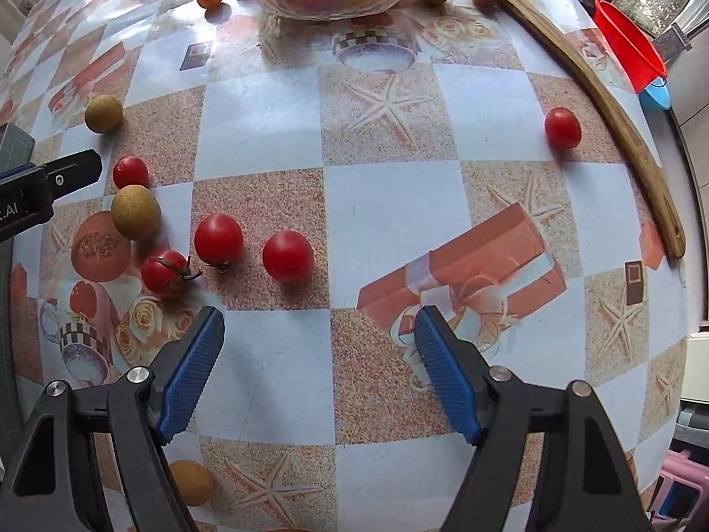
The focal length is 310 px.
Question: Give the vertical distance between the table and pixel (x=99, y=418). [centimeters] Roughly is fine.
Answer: 7 cm

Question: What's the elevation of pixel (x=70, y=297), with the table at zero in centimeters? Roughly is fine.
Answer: 0 cm

